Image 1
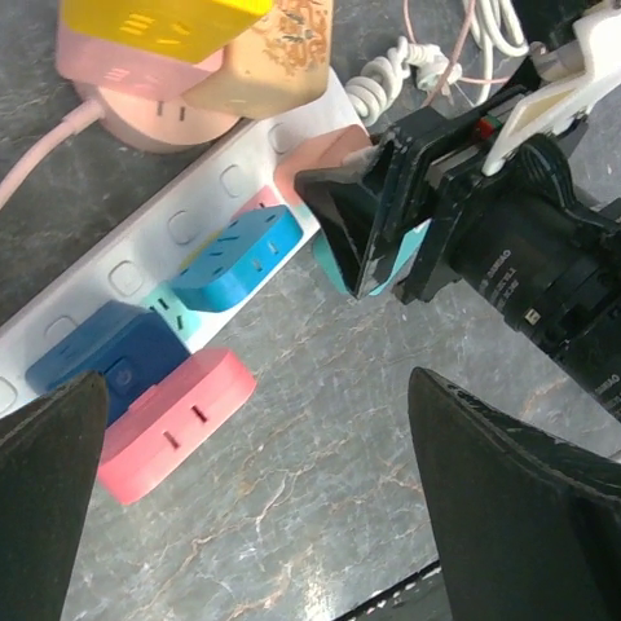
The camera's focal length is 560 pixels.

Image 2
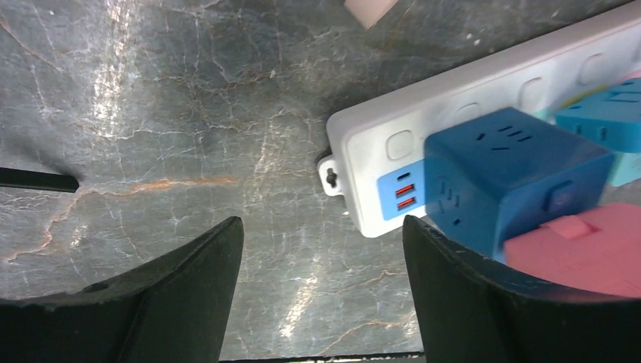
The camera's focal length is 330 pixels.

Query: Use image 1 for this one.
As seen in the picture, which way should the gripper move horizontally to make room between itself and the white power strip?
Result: right
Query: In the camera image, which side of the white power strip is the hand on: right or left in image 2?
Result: left
